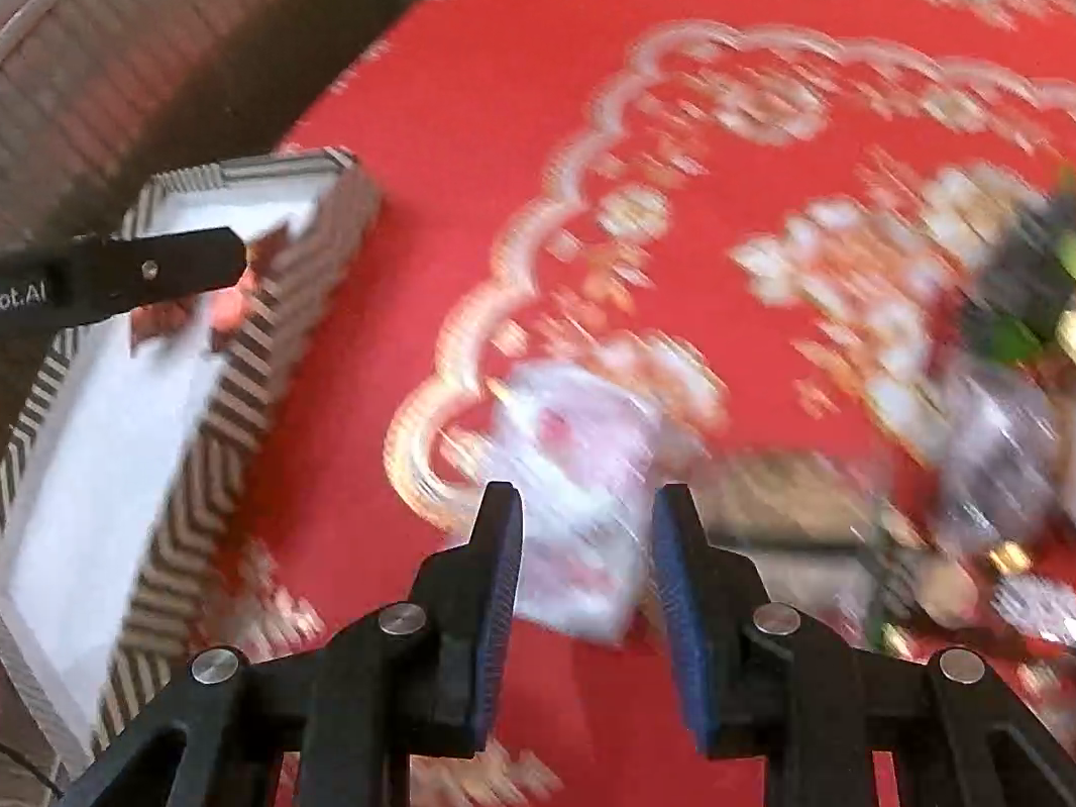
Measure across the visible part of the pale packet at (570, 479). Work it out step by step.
True size ≈ 7.8 cm
Opposite edges: (555, 628), (583, 368)
Size in pixels = sqrt((583 - 555)^2 + (628 - 368)^2) = 262 px
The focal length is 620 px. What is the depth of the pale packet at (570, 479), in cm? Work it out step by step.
Depth = focal length * true size / size in pixels = 620 * 7.8 / 262 = 18.5 cm
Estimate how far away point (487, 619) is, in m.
0.08
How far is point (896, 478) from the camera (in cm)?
16.5
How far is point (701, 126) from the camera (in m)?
0.26
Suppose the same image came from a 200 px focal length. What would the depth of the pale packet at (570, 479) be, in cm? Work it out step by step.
Depth = focal length * true size / size in pixels = 200 * 7.8 / 262 = 6.0 cm
